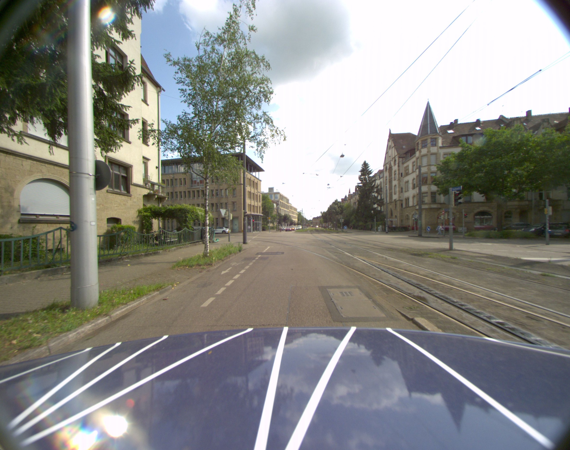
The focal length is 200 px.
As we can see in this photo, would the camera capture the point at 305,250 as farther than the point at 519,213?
No

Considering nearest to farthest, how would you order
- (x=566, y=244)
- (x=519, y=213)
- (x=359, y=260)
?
(x=359, y=260) → (x=566, y=244) → (x=519, y=213)

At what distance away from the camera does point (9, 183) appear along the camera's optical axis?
25.9ft

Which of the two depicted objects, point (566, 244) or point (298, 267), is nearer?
point (298, 267)

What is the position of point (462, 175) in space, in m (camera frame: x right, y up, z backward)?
(21.67, 6.41, -24.60)

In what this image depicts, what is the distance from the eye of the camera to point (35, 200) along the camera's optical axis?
347 inches

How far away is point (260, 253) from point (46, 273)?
8385mm

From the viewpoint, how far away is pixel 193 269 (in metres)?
7.75

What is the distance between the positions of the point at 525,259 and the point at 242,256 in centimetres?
1519

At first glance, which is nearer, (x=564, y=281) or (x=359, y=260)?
(x=564, y=281)

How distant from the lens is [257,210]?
185 feet

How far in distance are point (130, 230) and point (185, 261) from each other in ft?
18.9

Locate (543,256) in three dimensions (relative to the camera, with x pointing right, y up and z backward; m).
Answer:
(14.83, -1.69, -11.55)

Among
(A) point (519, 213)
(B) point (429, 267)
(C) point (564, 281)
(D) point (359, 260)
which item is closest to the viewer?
(C) point (564, 281)

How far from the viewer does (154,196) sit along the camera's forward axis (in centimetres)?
1792

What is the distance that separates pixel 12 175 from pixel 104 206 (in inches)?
156

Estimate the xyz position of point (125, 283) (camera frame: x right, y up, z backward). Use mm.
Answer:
(-4828, -1681, -6021)

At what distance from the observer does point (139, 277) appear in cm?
674

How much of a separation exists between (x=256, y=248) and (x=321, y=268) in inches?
292

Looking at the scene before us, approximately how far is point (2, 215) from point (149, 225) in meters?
7.11

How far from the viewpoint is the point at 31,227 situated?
8522 mm

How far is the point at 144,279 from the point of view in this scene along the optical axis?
639 cm

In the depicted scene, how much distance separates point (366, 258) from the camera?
1098 cm
